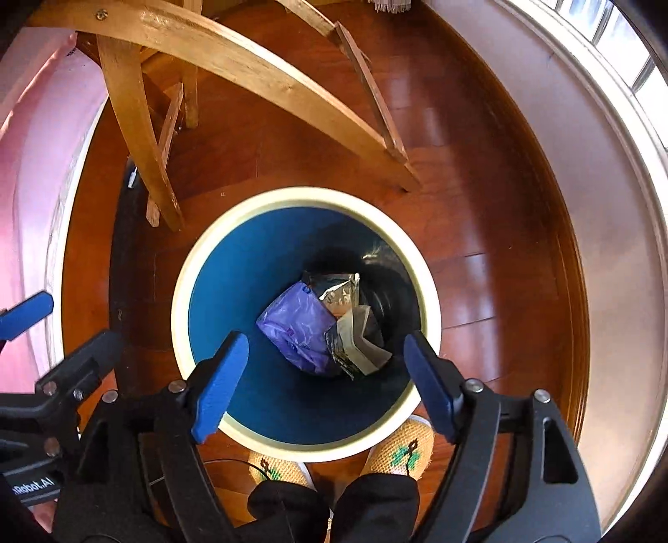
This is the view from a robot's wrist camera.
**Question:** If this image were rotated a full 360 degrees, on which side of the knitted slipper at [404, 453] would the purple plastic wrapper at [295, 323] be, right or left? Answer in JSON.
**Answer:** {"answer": "left"}

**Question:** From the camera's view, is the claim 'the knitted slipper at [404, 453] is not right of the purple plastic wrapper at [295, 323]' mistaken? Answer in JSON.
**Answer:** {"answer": "yes"}

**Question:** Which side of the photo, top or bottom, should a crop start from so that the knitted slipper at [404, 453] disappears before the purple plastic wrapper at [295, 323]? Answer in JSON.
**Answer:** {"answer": "bottom"}

